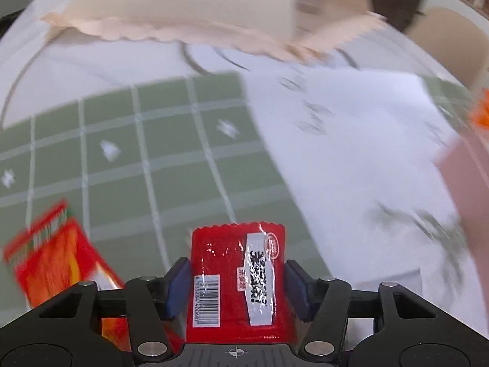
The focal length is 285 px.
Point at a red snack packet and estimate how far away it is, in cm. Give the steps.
Pixel: (231, 262)
Endpoints: (192, 283), (283, 282)
Size in pixels = √((283 − 192)² + (283 − 282)²) = 91 px
Physical size ≈ 4.1 cm
Depth = focal length × physical size ÷ size in pixels = 285 × 4.1 ÷ 91 = 12.8 cm
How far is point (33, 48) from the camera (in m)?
0.31
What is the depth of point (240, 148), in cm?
22.6
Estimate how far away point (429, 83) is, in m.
0.35
